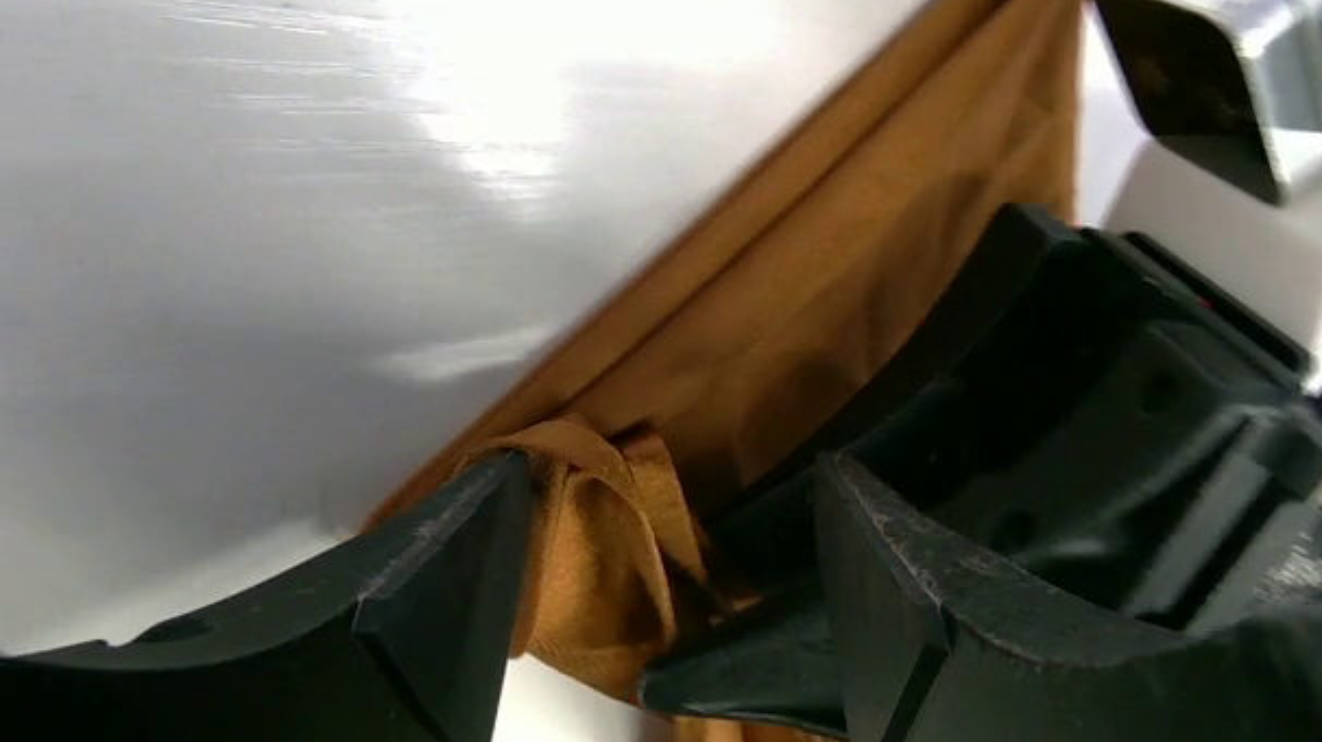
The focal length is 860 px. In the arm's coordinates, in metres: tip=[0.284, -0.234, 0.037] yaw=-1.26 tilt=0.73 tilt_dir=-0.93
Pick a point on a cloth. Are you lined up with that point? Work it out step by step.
Cloth: at (801, 282)
Where the gripper would land, going straight down: (607, 411)
Offset right in the picture ≈ 0.048 m
Offset up in the picture ≈ 0.010 m
Picture right, in the arm's axes = (cos(yaw), sin(yaw)) = (cos(-1.26), sin(-1.26)) = (0.306, -0.952)
Picture up, in the arm's axes = (-sin(yaw), cos(yaw)) = (0.952, 0.306)
Move = offset right * picture right + offset up * picture up = 0.048 * (0.306, -0.952) + 0.010 * (0.952, 0.306) = (0.024, -0.043) m
Target = tip + move = (0.284, -0.234) + (0.024, -0.043) = (0.308, -0.277) m
Distance to move = sqrt(0.024^2 + (-0.043)^2) = 0.049 m
Lined up (within 0.02 m)? 0.049 >= 0.02, so no
